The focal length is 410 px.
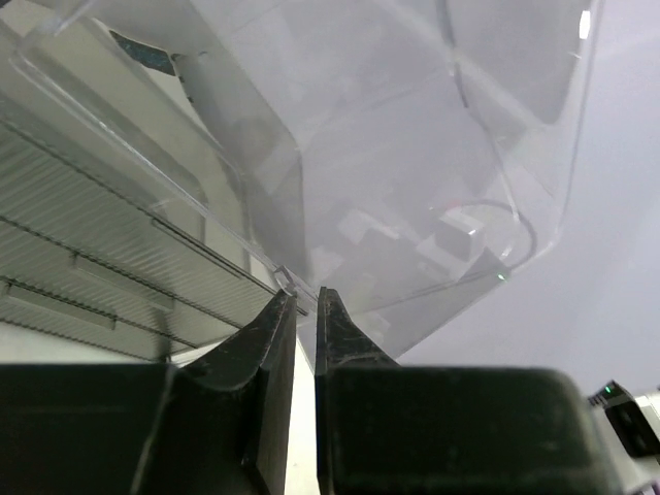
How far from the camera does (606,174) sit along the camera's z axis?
0.523m

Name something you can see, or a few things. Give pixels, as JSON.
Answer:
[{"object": "clear drawer box", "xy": [413, 155]}]

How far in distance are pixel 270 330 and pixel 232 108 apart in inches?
9.06

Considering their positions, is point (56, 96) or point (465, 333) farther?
point (465, 333)

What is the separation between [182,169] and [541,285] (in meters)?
0.520

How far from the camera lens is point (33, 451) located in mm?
30

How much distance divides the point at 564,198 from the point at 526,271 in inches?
4.39

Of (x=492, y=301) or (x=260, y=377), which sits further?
(x=492, y=301)

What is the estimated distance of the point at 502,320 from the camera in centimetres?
60.1

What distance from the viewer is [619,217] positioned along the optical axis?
0.526 m

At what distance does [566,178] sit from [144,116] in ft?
1.720

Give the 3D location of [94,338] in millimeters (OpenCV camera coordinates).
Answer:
(-170, 65, 299)

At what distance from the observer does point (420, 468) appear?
29 millimetres

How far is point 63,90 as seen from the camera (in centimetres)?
20.8

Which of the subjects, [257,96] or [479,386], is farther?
[257,96]

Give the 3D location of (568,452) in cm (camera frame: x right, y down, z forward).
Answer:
(1.9, 1.5, 3.0)

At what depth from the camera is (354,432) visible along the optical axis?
0.031 m

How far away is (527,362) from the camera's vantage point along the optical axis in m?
0.597
